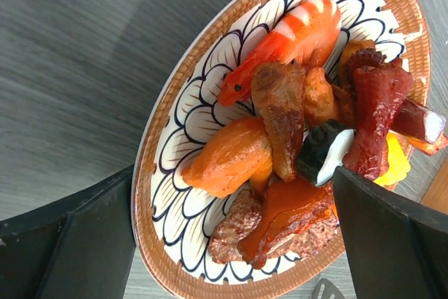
### what's the forward distance to the food at (278,83) from the fingertips along the gripper's pointing direction
[inches] Digits only.
0.5

### Could you tell me how far to the left or right the patterned plate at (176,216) is from the fingers in inches?
left: 1.3

### Where's the food at (278,83) relative to the claw, left or right?
right

